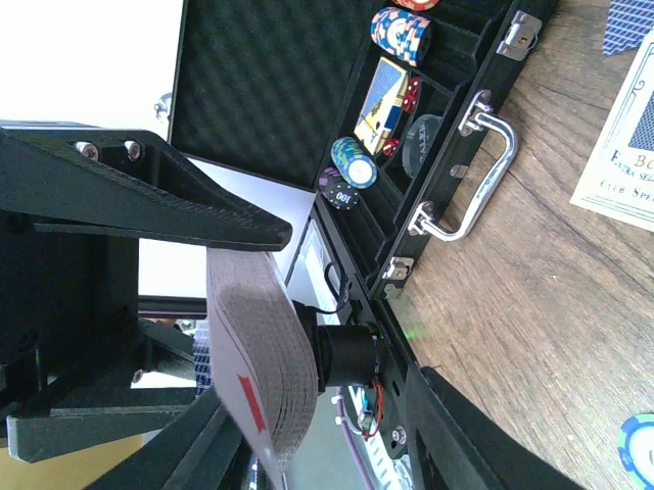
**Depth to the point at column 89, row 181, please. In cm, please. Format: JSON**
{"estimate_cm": 10.3}

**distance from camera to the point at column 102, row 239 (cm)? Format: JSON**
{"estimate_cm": 14.9}

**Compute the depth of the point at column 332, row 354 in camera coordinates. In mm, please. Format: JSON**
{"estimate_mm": 386}

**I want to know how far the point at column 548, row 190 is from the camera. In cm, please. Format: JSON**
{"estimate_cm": 26.0}

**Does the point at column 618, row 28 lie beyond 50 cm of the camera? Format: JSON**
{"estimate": false}

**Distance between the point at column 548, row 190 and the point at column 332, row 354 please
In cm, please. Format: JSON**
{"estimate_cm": 23.6}

